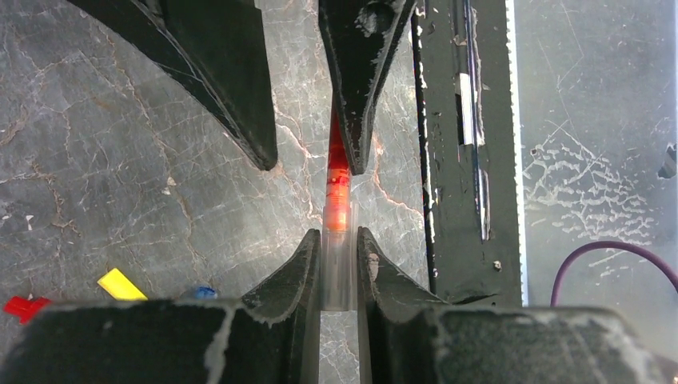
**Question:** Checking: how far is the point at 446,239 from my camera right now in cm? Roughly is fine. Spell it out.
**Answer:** Thirty-three centimetres

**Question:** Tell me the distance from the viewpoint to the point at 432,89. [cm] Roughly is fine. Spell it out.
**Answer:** Thirty-two centimetres

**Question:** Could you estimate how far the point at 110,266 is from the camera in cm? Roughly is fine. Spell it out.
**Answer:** Twenty-two centimetres

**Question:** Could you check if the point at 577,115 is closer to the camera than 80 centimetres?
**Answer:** Yes

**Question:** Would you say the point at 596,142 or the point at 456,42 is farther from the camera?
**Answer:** The point at 596,142

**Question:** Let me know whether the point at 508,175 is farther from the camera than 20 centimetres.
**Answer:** Yes

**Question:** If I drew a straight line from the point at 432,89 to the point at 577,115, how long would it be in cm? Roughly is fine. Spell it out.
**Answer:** Twenty-one centimetres

